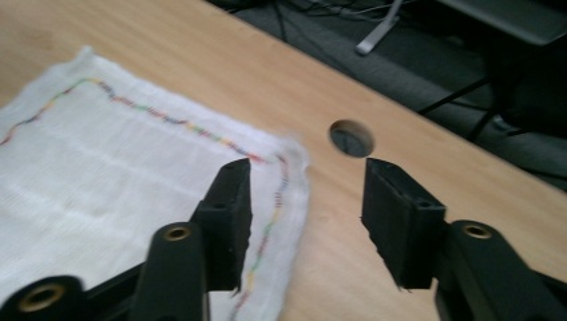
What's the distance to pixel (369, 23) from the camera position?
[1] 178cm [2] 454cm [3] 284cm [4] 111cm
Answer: [1]
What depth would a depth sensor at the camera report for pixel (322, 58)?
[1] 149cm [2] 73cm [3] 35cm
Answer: [1]
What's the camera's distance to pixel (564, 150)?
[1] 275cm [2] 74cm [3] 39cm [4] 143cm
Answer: [4]
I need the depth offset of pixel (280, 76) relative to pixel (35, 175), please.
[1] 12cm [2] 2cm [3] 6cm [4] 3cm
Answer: [1]
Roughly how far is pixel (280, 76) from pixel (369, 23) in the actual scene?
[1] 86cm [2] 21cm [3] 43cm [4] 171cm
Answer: [4]
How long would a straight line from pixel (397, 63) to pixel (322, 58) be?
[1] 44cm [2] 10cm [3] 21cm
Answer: [1]
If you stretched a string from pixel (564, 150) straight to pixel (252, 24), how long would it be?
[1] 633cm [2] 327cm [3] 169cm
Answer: [3]
